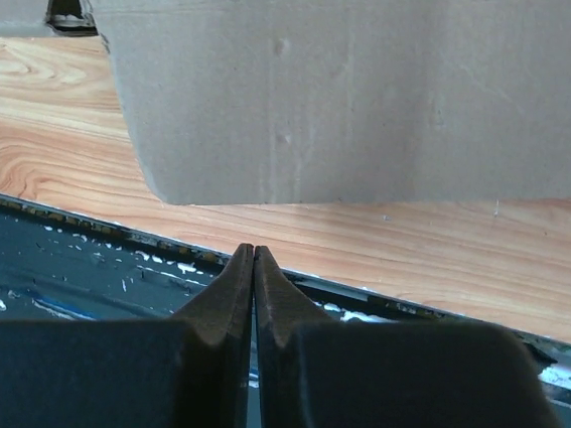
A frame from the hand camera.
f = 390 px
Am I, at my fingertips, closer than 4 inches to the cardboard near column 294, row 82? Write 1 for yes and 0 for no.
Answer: 1
